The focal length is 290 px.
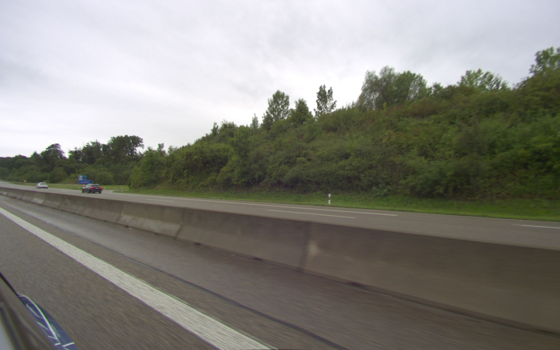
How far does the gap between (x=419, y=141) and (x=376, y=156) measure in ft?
14.0

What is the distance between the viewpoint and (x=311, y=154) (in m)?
34.1

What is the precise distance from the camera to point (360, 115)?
4431cm

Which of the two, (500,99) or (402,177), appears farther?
(500,99)

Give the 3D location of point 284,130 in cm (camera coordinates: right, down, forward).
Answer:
(164, -747, 5171)

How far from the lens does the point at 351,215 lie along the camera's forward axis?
16262 millimetres

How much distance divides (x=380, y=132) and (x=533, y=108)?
13.8 meters

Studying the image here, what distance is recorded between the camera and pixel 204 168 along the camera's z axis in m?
50.3

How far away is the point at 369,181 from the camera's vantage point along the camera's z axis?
27908mm

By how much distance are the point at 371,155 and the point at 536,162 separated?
505 inches

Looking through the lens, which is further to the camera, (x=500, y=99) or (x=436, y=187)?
(x=500, y=99)

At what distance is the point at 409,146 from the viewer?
29.9 meters

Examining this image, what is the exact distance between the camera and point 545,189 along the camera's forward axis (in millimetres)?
19233

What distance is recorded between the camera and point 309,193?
103 feet

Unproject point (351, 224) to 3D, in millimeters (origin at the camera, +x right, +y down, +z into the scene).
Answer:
(3034, 1976, 11710)

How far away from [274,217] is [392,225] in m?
5.21

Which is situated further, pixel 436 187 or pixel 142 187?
pixel 142 187

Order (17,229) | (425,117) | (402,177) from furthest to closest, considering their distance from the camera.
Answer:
(425,117), (402,177), (17,229)

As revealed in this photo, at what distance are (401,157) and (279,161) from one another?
14087 mm

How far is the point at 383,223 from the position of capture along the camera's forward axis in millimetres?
12290

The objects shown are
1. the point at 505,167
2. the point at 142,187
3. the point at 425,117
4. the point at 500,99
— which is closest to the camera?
the point at 505,167

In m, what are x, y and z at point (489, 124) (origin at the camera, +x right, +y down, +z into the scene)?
(17.70, -3.95, 24.06)

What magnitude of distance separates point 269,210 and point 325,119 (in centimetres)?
3073
